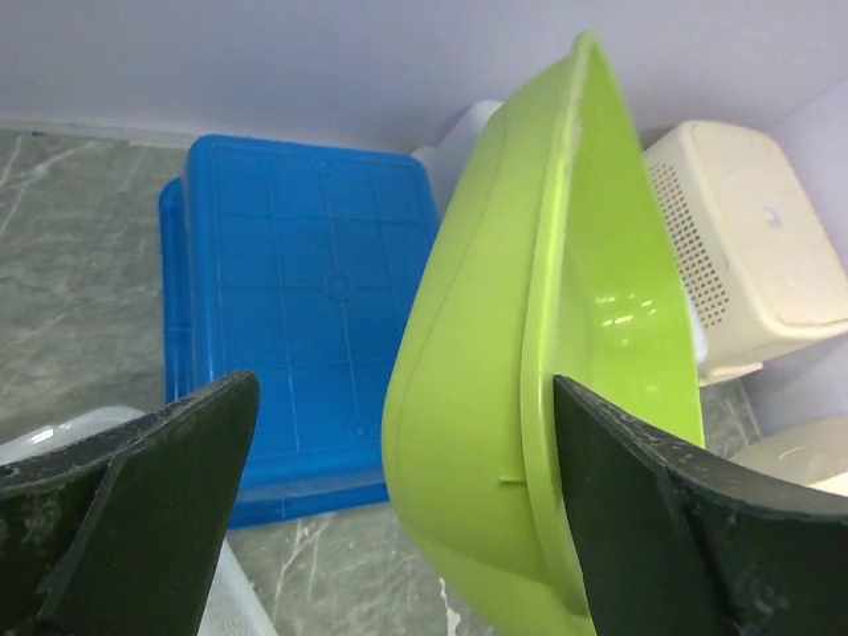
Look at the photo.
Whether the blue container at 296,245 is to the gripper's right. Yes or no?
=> no
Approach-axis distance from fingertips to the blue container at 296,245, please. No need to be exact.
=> 29 centimeters
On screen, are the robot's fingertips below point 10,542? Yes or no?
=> no
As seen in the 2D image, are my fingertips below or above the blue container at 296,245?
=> below
